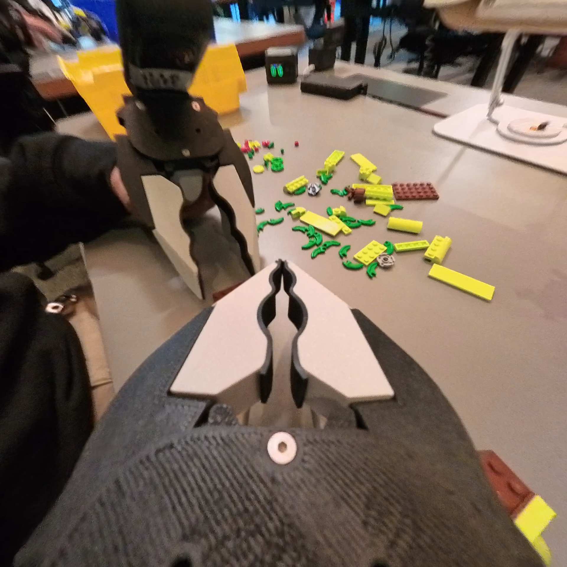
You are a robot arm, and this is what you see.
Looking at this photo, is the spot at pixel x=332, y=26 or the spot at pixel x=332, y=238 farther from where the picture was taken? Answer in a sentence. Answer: When the spot at pixel x=332, y=26 and the spot at pixel x=332, y=238 are compared by camera distance, the farther is the spot at pixel x=332, y=26.
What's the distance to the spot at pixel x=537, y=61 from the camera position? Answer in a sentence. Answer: The distance between the lens and the spot at pixel x=537, y=61 is 2696 mm.
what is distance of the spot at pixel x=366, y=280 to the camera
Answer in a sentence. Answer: The camera sees the spot at pixel x=366, y=280 at a depth of 218 mm.
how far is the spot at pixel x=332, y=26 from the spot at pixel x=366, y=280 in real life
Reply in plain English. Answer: Straight-line distance, the spot at pixel x=366, y=280 to the spot at pixel x=332, y=26: 728 mm.
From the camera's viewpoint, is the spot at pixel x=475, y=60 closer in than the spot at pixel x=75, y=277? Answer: No
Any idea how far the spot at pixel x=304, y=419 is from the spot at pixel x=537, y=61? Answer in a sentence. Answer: Between the spot at pixel x=304, y=419 and the spot at pixel x=537, y=61, the distance is 4634 mm.
